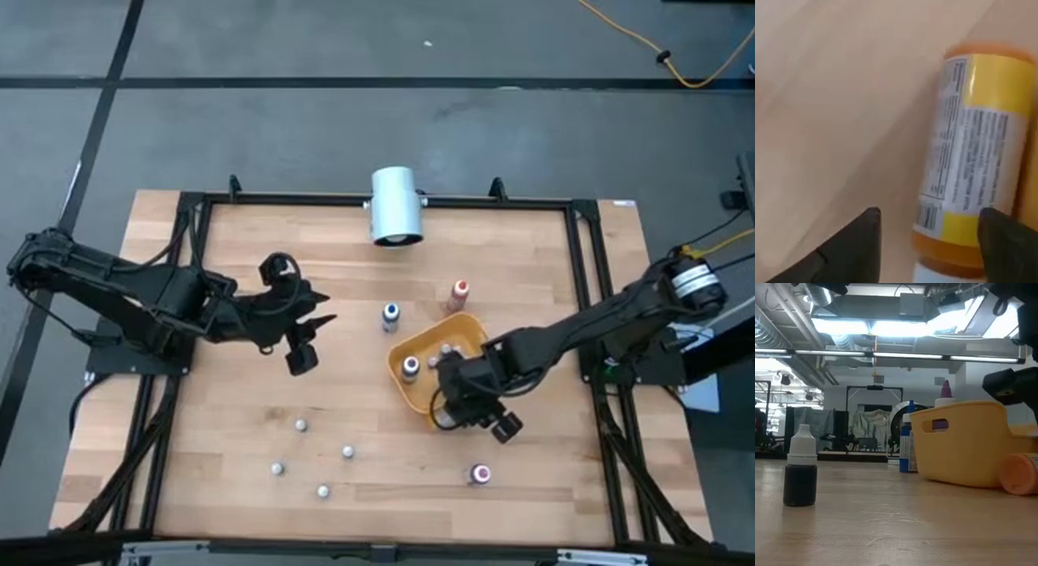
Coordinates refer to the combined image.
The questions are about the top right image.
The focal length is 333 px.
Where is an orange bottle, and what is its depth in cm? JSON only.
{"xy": [970, 173], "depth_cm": 11.4}
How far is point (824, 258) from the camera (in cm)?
7.0
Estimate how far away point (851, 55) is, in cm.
14.7
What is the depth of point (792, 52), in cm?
14.9
